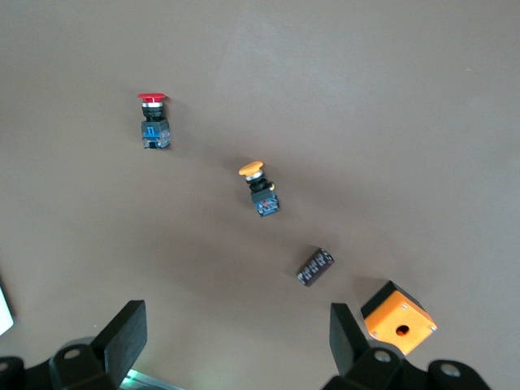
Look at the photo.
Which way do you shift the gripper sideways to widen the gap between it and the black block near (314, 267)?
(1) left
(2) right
1
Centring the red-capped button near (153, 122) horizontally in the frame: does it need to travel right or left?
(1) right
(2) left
1
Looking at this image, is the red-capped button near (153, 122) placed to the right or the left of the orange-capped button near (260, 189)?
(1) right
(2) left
2
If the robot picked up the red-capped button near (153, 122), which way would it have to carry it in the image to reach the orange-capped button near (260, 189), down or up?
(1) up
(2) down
2
